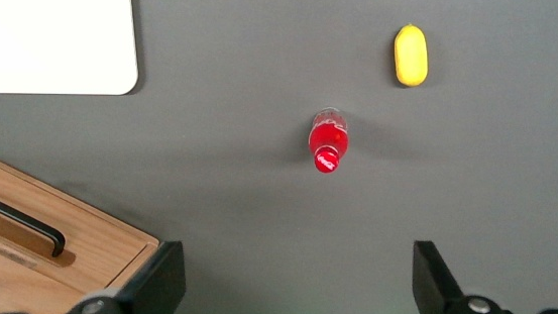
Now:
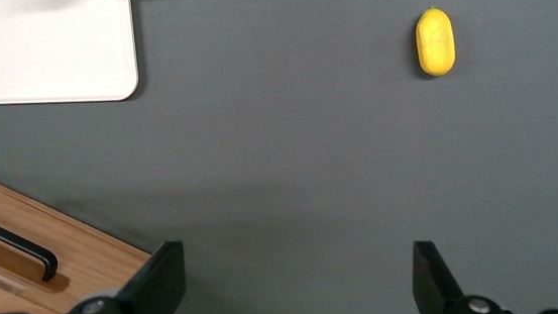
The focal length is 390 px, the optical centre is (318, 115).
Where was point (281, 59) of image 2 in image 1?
[270, 63]
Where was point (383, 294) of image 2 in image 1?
[355, 274]
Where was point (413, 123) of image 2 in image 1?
[388, 126]
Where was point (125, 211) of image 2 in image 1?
[124, 194]
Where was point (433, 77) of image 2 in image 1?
[408, 86]
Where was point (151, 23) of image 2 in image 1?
[151, 25]
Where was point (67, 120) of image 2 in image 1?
[70, 110]
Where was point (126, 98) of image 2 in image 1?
[127, 93]
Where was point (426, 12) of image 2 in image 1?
[403, 28]
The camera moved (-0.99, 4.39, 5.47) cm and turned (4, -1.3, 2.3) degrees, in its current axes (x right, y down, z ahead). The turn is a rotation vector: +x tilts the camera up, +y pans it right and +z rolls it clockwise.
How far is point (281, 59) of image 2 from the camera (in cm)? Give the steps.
Match in image 1: (270, 63)
Lens distortion: small
Without the rotation = (270, 63) rotated by (-4, 1.3, -2.3) degrees = (278, 92)
Shift in y = 92 - 59 = 33 px
Pixels from centre = 92 - 115 = -23 px
Depth = (focal length * move down - pixels from centre * move ahead) / shift = (390 * 4.39 - (-23) * 5.47) / 33 = (1712.1 - (-125.81)) / 33 = 1837.91 / 33 = 55.7 cm
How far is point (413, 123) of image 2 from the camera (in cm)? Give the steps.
Match in image 1: (388, 126)
Lens distortion: small
Without the rotation = (388, 126) rotated by (-4, 1.3, -2.3) degrees = (398, 150)
Shift in y = 150 - 123 = 27 px
Pixels from centre = 150 - 115 = 35 px
Depth = (focal length * move down - pixels from centre * move ahead) / shift = (390 * 4.39 - 35 * 5.47) / 27 = (1712.1 - 191.45) / 27 = 1520.65 / 27 = 56.3 cm
